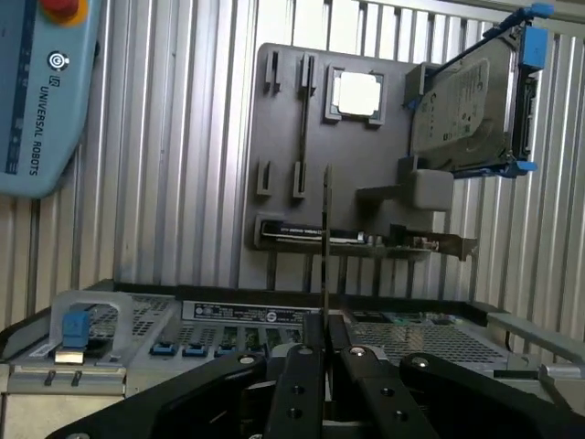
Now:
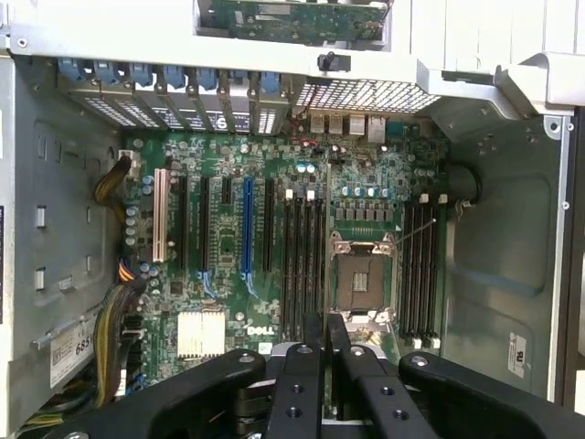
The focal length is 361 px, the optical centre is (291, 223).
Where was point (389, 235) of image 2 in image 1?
hidden
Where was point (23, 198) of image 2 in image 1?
out of view
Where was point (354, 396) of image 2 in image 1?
on the gripper
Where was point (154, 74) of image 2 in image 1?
hidden
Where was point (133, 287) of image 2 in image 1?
out of view
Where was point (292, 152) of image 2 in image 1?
hidden
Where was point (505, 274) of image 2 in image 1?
out of view
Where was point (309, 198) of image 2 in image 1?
hidden
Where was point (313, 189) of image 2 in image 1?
hidden
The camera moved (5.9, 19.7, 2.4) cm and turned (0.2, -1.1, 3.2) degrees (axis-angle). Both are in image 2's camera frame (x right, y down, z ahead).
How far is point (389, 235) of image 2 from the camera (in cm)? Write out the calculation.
Match in image 1: hidden, so can't triangulate
Depth by eye: about 37.2 cm
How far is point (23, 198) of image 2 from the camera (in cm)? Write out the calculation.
Match in image 1: out of view, so can't triangulate
Depth by eye: about 20.3 cm
